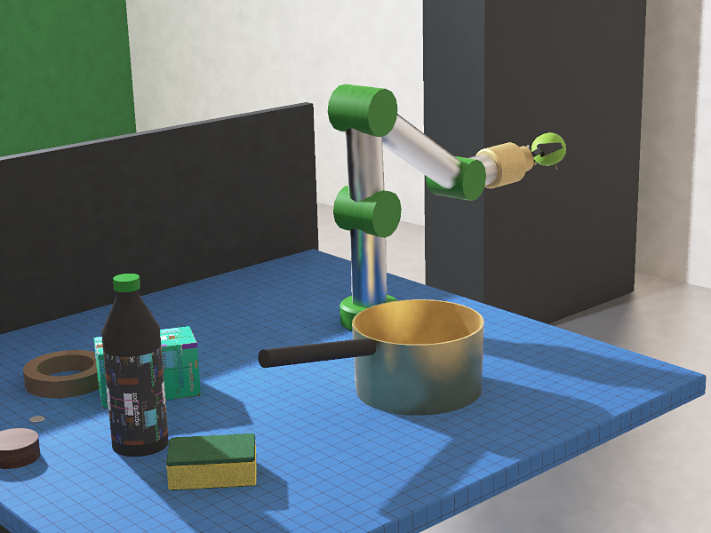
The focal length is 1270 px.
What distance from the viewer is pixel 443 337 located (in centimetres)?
172.4

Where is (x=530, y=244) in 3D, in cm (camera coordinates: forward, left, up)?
(356.1, -48.9, 6.1)

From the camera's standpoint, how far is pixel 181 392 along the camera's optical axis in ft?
5.44

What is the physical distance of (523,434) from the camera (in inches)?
60.27

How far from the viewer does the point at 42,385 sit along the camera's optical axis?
1.67 metres

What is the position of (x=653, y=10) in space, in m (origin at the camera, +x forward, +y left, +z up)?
(3.860, -0.904, 0.777)

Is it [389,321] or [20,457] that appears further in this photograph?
[389,321]

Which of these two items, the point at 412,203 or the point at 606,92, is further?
the point at 412,203

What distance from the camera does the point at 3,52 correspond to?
5.20 metres

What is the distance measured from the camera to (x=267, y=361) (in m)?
1.47

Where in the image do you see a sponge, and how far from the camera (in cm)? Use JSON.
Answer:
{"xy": [211, 462], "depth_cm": 140.9}

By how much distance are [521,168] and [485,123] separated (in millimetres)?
1211

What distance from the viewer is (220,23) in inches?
204.95

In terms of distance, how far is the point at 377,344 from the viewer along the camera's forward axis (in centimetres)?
158.1

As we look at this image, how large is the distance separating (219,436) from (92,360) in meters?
0.34

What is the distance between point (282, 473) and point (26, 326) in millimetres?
654

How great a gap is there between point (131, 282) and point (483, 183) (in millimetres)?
809

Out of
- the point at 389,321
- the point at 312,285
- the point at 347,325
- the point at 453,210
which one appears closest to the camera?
the point at 389,321

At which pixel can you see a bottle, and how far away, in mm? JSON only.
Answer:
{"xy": [134, 373], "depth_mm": 1470}
